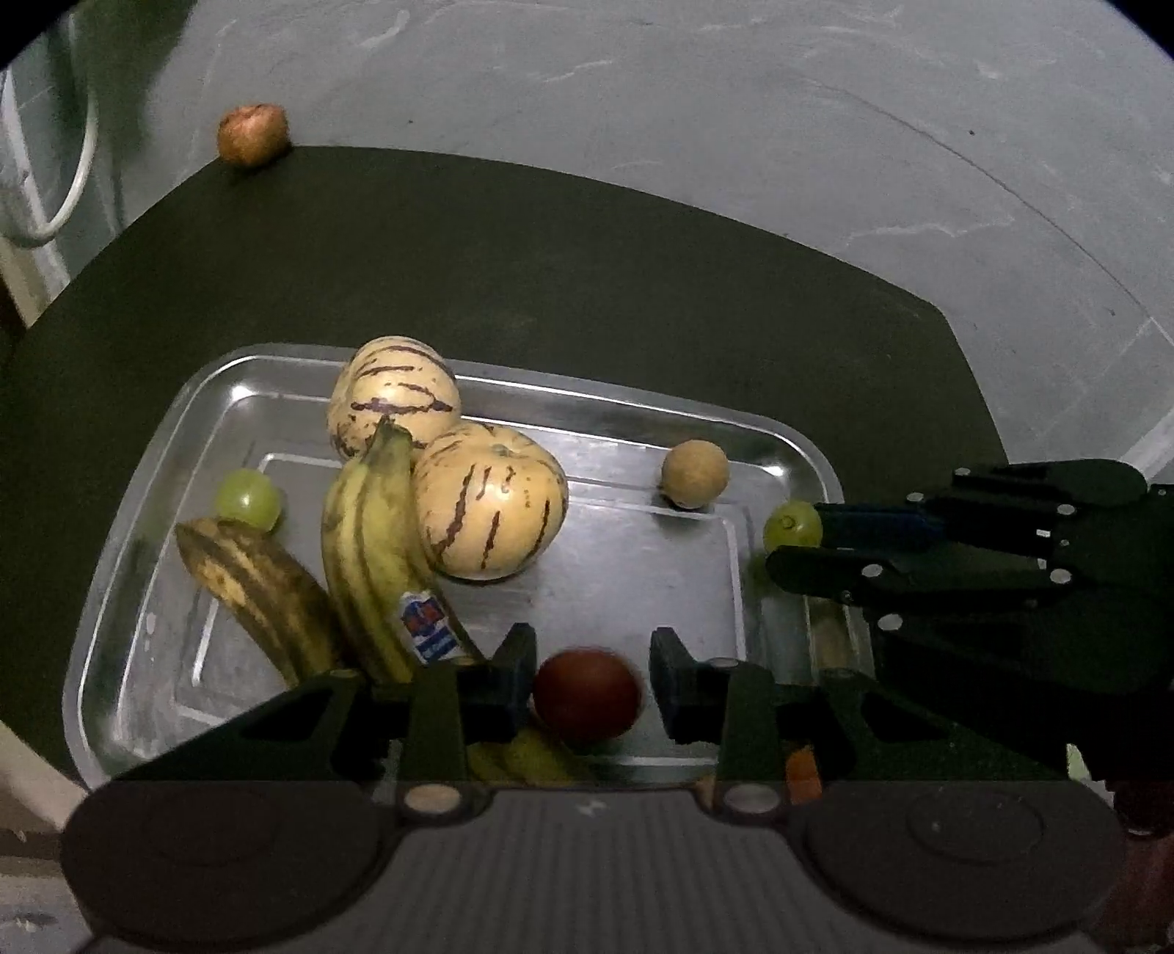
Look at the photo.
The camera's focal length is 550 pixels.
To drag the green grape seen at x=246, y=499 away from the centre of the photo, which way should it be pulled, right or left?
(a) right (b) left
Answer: b
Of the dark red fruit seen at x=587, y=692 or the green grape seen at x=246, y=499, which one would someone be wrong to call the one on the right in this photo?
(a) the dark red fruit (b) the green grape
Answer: b
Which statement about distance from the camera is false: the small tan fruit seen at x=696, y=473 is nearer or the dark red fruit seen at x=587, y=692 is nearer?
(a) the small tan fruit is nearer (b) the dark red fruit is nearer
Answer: a
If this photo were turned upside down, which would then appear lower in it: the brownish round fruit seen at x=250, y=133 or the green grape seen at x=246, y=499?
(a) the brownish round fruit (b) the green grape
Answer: a
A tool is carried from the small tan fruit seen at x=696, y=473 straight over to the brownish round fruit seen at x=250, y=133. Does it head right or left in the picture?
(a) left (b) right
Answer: a
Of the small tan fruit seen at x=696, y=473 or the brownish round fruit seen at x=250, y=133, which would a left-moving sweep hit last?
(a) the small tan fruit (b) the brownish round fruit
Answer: b
